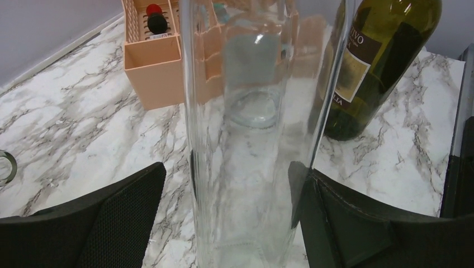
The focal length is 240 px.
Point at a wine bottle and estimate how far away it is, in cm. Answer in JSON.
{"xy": [394, 23], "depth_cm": 22.4}
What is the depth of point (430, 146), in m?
0.366
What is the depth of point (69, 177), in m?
0.345
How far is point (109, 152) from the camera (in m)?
0.368
